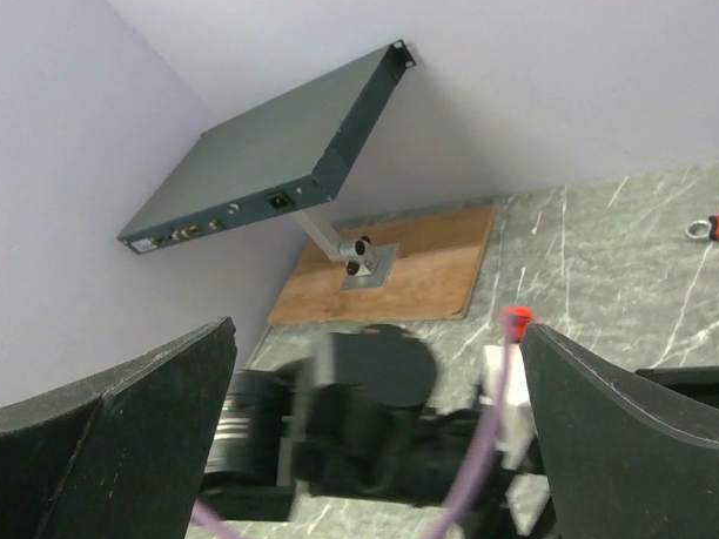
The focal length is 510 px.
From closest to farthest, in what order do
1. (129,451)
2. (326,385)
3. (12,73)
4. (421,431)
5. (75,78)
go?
(129,451), (326,385), (421,431), (12,73), (75,78)

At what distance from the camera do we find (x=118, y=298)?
34.21 inches

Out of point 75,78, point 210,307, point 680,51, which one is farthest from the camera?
point 210,307

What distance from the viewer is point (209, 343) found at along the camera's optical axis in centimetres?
13.3

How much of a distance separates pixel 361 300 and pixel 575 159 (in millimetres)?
412

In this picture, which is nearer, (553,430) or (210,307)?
(553,430)

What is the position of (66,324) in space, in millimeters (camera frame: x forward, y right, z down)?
(811, -448, 85)

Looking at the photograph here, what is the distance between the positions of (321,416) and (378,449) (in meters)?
0.040

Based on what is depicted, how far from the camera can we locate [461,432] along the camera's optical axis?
12.72 inches

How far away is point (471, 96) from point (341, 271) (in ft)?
1.329

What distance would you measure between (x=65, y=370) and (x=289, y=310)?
1.229ft

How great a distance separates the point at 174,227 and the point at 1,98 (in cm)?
30.8

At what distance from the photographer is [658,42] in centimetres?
55.9

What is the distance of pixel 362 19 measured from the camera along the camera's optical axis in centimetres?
70.4

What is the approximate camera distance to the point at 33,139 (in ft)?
2.578

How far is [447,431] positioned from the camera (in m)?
0.324

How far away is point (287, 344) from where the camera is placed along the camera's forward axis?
95.2 cm

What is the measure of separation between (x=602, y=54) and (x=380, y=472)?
1.845ft

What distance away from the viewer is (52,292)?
0.798 m

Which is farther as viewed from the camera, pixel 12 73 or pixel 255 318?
pixel 255 318

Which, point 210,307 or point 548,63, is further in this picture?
point 210,307

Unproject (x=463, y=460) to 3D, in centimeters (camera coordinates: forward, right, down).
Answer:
(31.1, 6.4, 11.8)

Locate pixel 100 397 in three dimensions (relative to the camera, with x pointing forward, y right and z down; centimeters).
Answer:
(9.0, -4.4, 2.2)
